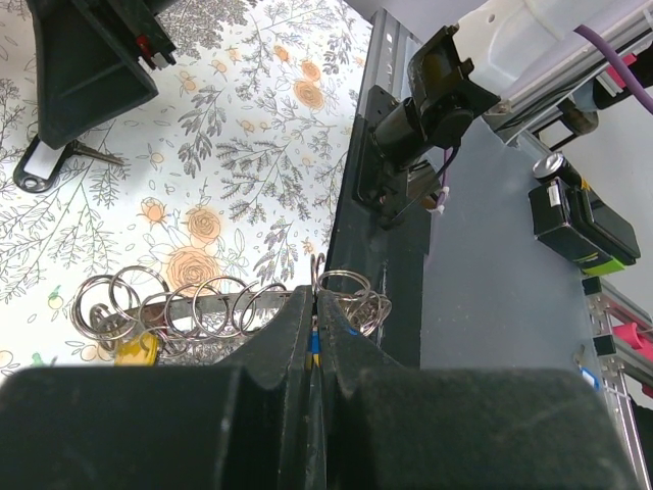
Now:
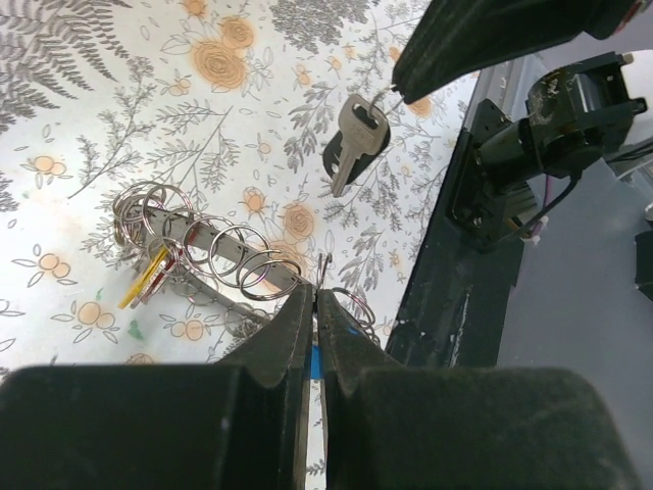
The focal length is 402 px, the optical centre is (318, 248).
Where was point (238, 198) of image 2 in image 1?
[136, 211]
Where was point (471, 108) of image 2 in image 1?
[363, 96]
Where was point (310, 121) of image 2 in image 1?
[202, 126]
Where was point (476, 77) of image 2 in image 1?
[363, 65]
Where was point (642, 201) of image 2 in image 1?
[529, 162]
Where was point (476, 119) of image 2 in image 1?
[369, 106]
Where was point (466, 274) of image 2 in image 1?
[380, 250]
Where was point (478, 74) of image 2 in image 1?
[364, 62]
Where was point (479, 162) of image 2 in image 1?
[376, 145]
